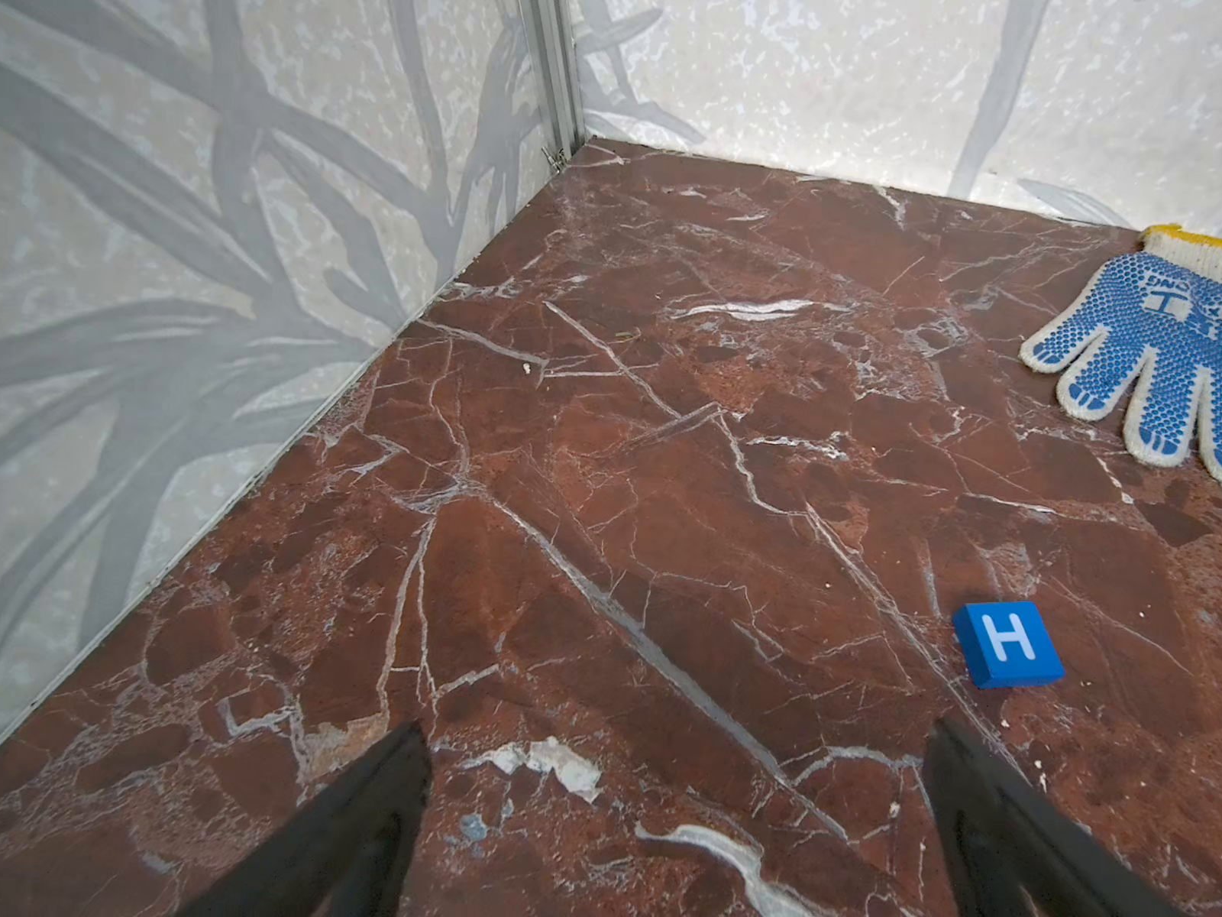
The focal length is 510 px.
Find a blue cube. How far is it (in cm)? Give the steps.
Position in the image: (1008, 651)
Edges: (965, 658), (1046, 631)
Apparent size = sqrt((1046 - 965)**2 + (658 - 631)**2) = 85 px
Actual size ~ 3.5 cm
Distance = focal length * actual size / apparent size = 510 * 3.5 / 85 = 21.0 cm
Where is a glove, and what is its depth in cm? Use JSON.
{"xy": [1176, 319], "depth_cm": 33.2}
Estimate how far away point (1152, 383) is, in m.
0.30
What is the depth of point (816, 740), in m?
0.21
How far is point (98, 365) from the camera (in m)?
0.26
